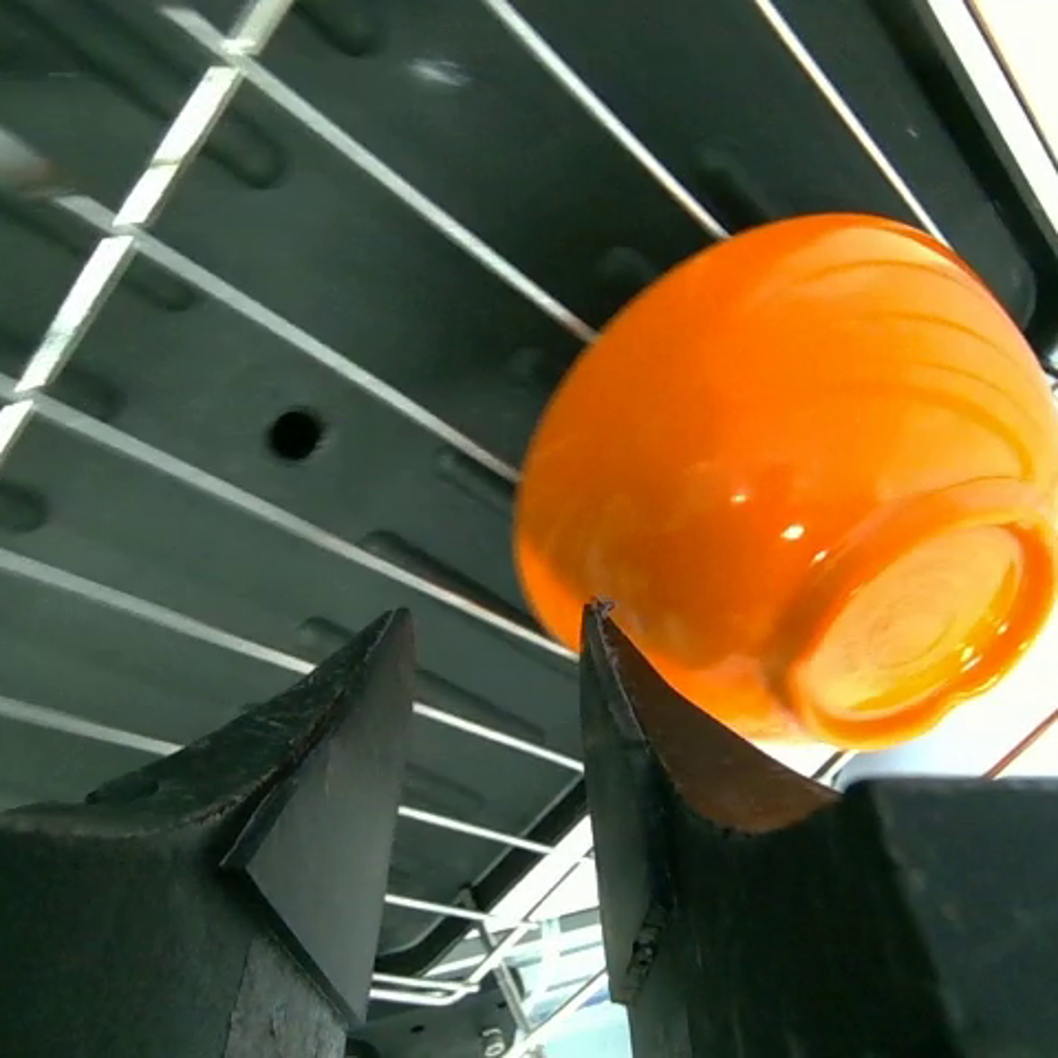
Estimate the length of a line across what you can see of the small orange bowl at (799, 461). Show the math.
Real span: about 9.8 cm
Edges: (584, 355), (1052, 597)
Span in pixels = sqrt((1052 - 584)^2 + (597 - 355)^2) = 527 px
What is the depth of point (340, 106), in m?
0.160
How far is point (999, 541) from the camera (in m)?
0.150
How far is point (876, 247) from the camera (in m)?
0.154
